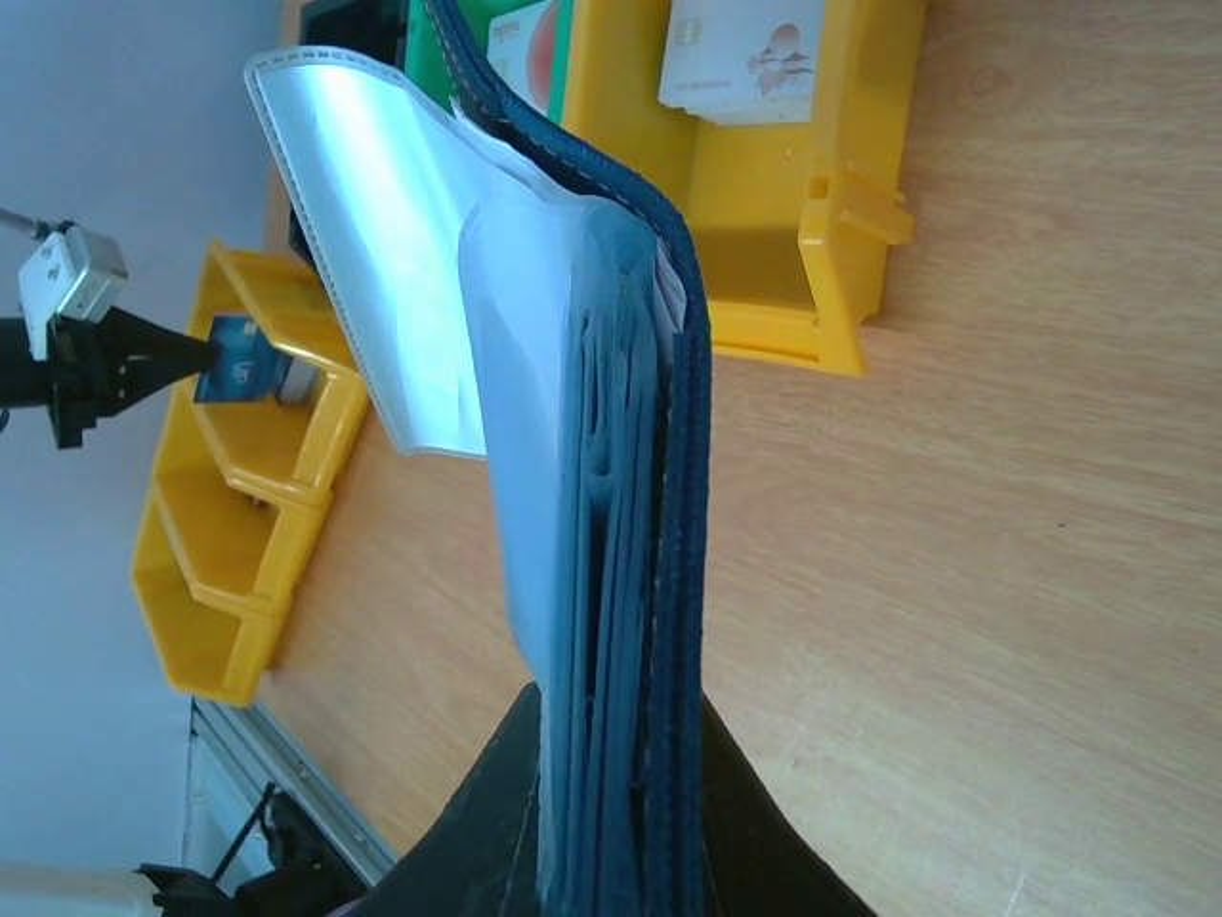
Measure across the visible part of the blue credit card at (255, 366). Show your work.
Actual span ≈ 5.2 cm
Endpoints: (219, 358), (286, 374)
Span in the image = √((286 - 219)² + (374 - 358)²) = 69 px
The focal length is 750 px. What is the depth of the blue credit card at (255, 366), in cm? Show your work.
Depth = focal length · actual span / span in the image = 750 · 5.2 / 69 = 56.5 cm
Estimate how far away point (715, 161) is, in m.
0.340
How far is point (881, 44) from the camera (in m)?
0.254
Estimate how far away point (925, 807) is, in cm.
28.8
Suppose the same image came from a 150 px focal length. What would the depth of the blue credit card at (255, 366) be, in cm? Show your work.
Depth = focal length · actual span / span in the image = 150 · 5.2 / 69 = 11.3 cm
